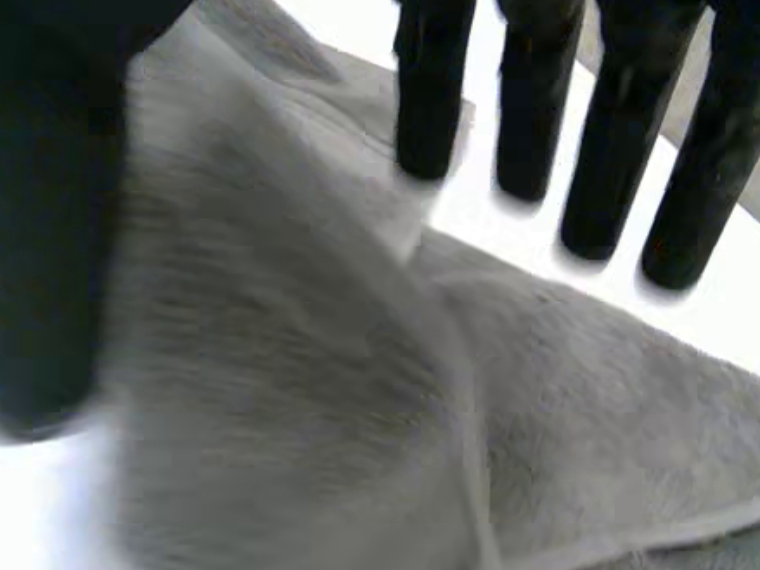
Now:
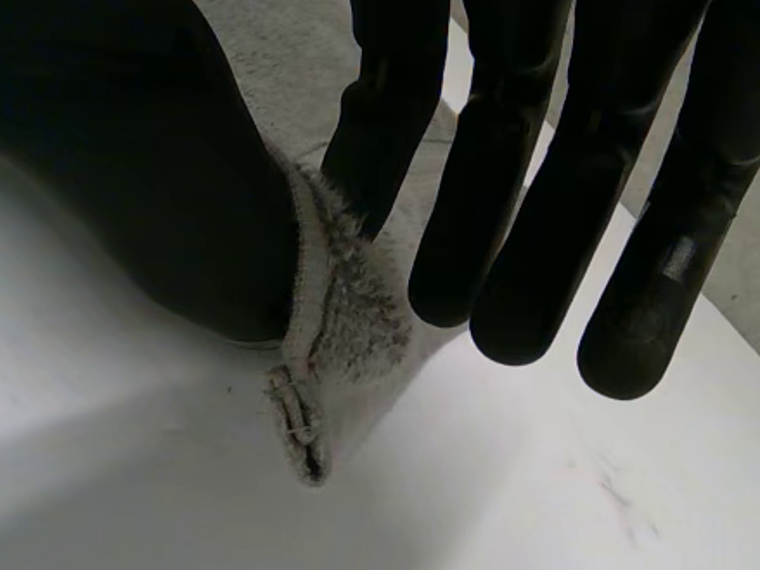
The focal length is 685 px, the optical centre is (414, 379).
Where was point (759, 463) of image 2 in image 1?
out of view
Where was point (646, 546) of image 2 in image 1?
out of view
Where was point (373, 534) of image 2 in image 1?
out of view
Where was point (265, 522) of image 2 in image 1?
out of view
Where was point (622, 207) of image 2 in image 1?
out of view
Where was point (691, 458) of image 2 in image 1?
out of view
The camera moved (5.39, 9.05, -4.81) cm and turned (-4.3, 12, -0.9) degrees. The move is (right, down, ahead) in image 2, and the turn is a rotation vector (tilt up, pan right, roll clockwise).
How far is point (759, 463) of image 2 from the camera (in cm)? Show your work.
In image 1: out of view, so can't triangulate
Depth ~ 44.3 cm
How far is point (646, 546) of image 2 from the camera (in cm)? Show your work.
In image 1: out of view, so can't triangulate
Depth ~ 29.4 cm
